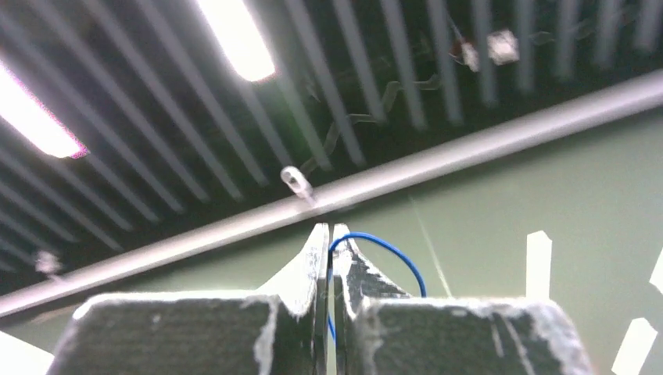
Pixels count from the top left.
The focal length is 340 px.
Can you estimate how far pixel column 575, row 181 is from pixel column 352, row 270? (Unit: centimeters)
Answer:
roughly 95.5 centimeters
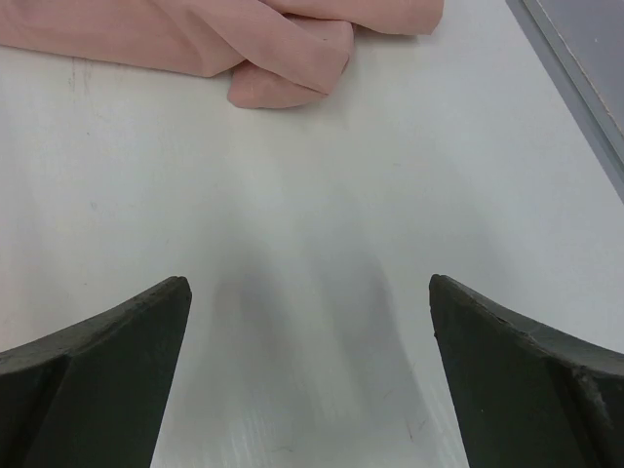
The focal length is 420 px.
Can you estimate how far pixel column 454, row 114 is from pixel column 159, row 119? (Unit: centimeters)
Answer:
roughly 15.9 centimeters
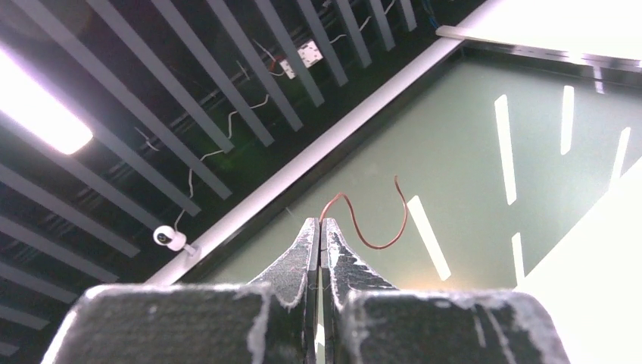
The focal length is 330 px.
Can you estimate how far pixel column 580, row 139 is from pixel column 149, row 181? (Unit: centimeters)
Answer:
roughly 159.3 centimeters
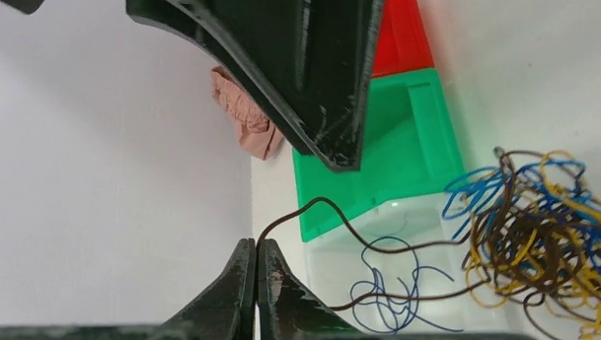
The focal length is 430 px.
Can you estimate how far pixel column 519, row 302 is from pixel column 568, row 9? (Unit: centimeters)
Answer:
roughly 22.1 centimeters
